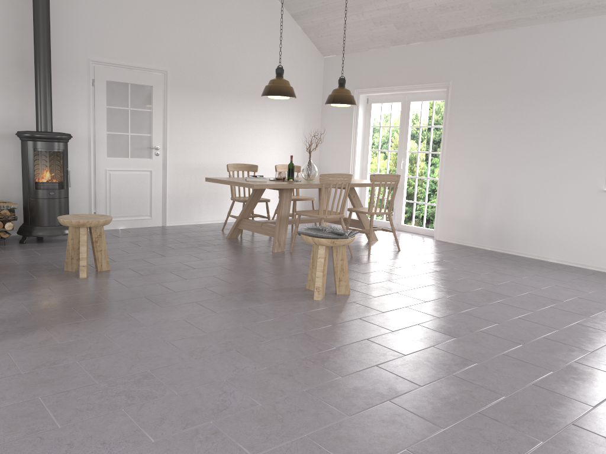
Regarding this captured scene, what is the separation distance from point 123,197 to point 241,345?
4364 mm

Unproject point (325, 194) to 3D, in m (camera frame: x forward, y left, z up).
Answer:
(7.15, -0.31, 0.45)

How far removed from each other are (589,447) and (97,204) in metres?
5.92

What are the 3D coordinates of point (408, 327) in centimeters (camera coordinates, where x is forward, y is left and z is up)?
(347, -70, -66)

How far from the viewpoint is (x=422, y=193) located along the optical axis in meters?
7.51

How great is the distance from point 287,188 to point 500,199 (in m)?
2.65

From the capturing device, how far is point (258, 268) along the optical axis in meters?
4.96

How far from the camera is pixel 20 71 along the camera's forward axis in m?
5.81

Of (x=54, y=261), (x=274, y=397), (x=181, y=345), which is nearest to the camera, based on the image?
(x=274, y=397)

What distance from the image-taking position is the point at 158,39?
6.76m

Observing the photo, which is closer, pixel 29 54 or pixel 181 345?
pixel 181 345

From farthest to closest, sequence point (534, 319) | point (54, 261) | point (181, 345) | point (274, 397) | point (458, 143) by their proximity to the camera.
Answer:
1. point (458, 143)
2. point (54, 261)
3. point (534, 319)
4. point (181, 345)
5. point (274, 397)

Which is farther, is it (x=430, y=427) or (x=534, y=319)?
(x=534, y=319)

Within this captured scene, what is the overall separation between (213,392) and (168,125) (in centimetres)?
525

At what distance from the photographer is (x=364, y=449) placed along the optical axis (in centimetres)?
202

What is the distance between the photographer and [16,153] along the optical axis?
5903mm

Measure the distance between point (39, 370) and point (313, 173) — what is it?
4.34 metres

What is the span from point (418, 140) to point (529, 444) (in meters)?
5.83

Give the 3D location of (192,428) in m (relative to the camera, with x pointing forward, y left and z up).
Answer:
(2.11, 0.45, -0.81)

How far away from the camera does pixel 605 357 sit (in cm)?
309

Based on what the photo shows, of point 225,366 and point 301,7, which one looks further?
point 301,7

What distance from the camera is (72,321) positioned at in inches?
129

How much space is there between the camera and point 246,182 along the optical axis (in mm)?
5666
